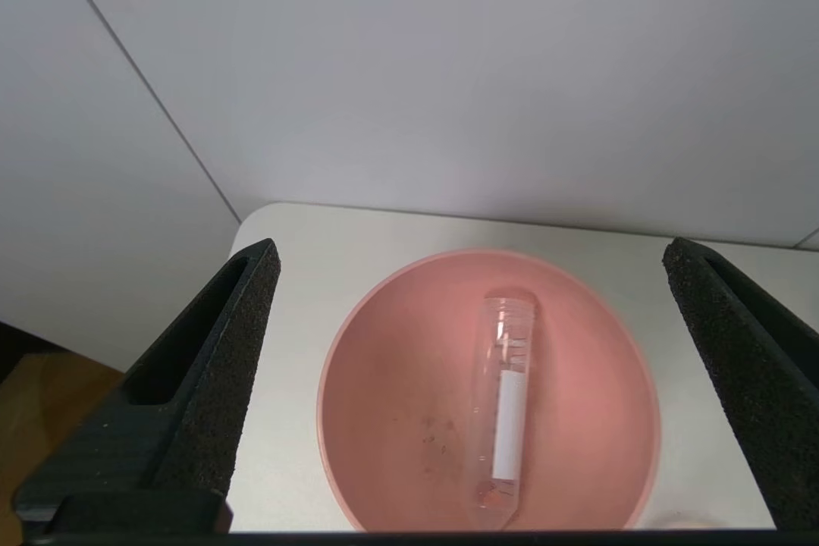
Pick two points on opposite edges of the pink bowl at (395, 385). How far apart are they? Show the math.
Physical size ≈ 14.9 cm
Opposite edges: (319, 391), (652, 388)
Size in pixels = sqrt((652 - 319)^2 + (391 - 388)^2) = 333 px
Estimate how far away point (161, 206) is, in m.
0.359
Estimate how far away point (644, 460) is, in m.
0.206
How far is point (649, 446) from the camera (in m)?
0.207
